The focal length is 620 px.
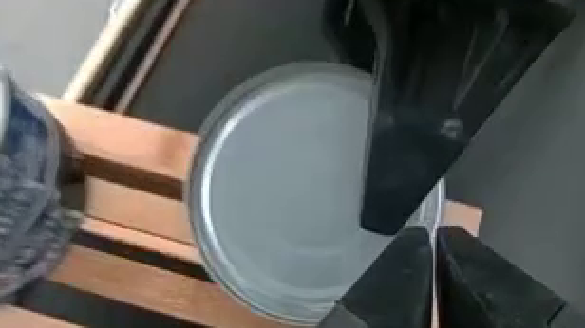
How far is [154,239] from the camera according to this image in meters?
0.244

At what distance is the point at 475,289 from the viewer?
77 millimetres

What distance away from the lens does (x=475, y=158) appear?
424 millimetres

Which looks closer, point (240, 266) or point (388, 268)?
point (388, 268)

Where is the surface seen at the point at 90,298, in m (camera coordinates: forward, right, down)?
(0.245, -0.075, 0.051)

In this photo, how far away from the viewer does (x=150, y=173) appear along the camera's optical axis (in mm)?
256

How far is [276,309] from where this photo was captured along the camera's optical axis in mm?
194

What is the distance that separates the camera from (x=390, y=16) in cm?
15.6

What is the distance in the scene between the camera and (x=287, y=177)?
7.82 inches

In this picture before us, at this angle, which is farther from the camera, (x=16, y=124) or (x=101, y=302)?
(x=101, y=302)

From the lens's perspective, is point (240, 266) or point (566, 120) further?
point (566, 120)

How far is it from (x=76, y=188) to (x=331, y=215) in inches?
4.20

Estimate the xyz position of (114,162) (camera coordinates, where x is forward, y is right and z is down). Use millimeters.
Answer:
(259, -70, -1)

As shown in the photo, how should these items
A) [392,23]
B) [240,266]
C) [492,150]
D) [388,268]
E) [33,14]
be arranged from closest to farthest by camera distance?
1. [388,268]
2. [392,23]
3. [240,266]
4. [492,150]
5. [33,14]

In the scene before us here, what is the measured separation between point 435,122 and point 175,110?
0.327m

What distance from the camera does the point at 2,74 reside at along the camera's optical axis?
0.205 meters

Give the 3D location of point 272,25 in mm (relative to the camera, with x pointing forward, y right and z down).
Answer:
(487, -14, -109)

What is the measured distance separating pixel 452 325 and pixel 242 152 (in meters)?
0.126

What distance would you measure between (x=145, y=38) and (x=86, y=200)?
0.258 metres

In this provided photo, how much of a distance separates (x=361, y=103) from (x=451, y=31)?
47mm

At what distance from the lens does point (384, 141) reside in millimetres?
165

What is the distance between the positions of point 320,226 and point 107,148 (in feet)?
0.361

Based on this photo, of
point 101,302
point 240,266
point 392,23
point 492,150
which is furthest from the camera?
point 492,150
